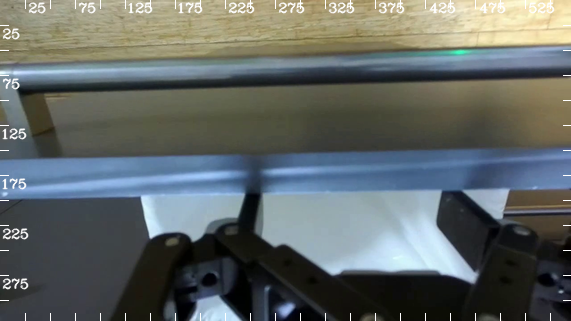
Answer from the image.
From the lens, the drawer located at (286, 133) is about 15.4 centimeters away.
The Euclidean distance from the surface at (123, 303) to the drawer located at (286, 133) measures 9.6 centimeters.
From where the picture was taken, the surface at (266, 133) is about 15.5 centimeters away.
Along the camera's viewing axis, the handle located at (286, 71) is 16.1 centimeters out.
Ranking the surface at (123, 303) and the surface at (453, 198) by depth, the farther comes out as the surface at (453, 198).
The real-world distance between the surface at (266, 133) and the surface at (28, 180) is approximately 10.5 centimeters.
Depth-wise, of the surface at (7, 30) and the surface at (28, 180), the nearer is the surface at (28, 180).
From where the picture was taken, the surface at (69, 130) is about 16.8 centimeters away.
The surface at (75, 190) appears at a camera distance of 14.3 centimeters.
